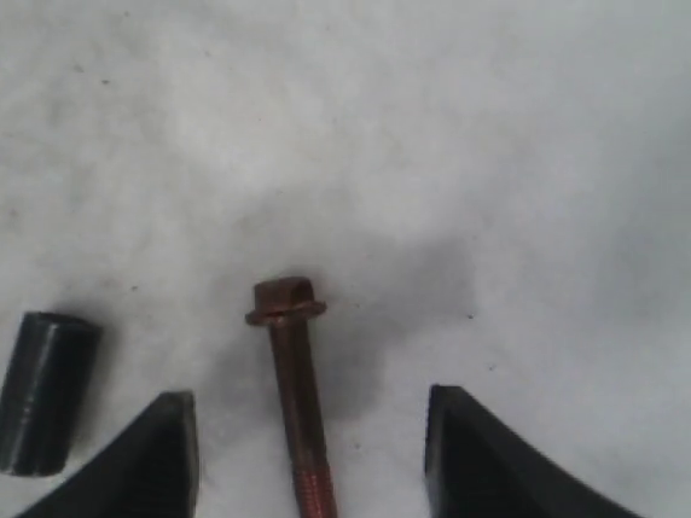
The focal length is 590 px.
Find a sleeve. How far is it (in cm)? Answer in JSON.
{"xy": [42, 389], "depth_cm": 13.1}
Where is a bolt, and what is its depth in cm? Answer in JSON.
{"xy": [295, 423], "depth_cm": 14.8}
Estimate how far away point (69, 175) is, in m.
0.147
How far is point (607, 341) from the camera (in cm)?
17.2
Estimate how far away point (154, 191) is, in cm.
15.1
